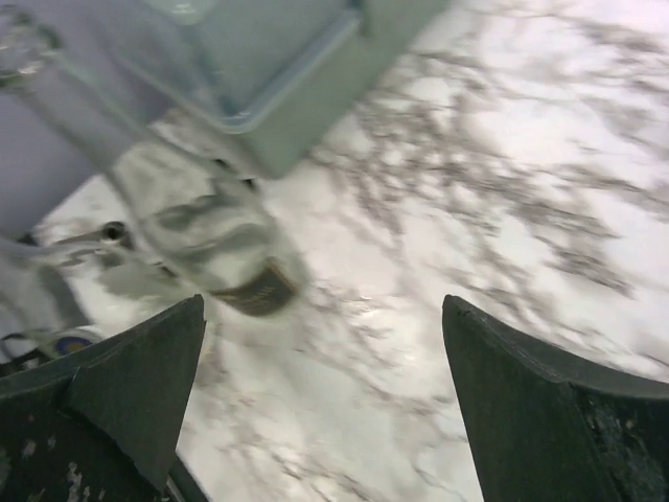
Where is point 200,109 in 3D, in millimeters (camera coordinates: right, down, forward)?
(-126, -133, 374)

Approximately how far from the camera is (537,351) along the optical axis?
0.092 meters

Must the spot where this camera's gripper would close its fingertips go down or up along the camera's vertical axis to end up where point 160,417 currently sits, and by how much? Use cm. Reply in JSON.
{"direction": "down", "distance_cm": 2.6}

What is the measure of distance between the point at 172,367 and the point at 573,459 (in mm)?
103

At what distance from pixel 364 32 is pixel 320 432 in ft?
1.228

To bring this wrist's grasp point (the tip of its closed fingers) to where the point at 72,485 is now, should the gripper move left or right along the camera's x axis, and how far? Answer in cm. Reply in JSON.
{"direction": "left", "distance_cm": 4.4}

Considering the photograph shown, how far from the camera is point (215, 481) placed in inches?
14.02

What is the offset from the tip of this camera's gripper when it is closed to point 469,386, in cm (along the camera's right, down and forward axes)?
(4.4, 1.9, -3.1)

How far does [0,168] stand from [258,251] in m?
0.402

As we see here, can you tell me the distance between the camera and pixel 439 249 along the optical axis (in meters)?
0.396

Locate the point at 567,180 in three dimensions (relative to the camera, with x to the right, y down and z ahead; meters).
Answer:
(0.224, -0.072, 0.396)

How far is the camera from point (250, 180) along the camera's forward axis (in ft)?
1.486

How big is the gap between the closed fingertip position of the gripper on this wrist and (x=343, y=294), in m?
0.250

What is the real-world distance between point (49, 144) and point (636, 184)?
2.152 feet

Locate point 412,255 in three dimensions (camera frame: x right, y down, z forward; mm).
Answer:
(72, 2, 399)

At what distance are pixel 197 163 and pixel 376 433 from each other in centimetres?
25.7

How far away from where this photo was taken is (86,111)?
181 mm

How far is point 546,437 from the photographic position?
0.246ft

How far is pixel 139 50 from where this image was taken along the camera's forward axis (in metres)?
0.386

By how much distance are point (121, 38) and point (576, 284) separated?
48.7cm

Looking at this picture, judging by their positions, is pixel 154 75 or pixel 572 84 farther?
pixel 572 84

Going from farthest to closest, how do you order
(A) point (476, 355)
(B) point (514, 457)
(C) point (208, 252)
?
(C) point (208, 252) → (A) point (476, 355) → (B) point (514, 457)

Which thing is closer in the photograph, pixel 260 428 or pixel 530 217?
pixel 260 428

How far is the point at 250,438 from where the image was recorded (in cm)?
36.4

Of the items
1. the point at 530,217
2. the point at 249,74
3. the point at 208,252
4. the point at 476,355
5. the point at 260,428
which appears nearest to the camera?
the point at 476,355

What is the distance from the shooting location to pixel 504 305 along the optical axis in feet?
1.194

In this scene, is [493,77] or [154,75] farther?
[493,77]
